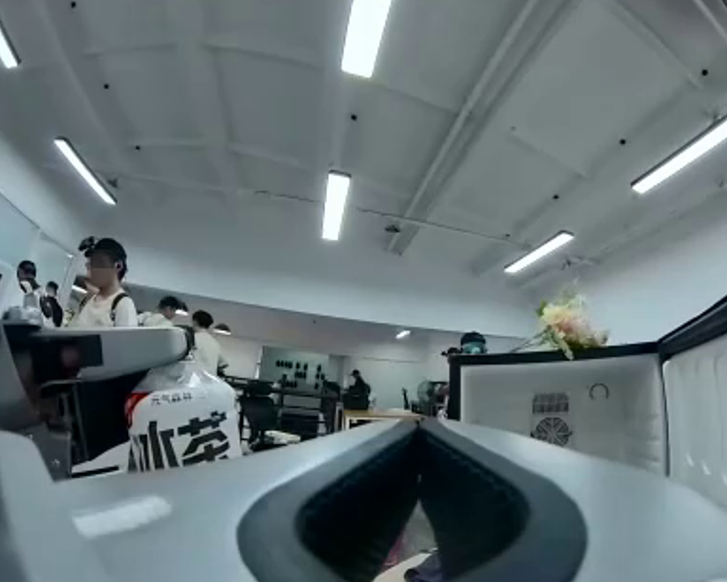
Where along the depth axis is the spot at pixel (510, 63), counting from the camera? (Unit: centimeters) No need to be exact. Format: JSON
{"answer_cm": 169}
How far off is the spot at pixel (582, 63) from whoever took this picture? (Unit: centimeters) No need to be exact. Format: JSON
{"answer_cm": 146}
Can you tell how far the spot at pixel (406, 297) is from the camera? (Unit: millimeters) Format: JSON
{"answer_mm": 4738}
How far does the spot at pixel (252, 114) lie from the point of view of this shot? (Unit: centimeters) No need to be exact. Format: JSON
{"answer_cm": 283}
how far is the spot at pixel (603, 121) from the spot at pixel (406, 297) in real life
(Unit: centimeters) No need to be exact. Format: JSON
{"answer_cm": 370}
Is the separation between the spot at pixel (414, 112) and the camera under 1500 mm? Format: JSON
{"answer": false}
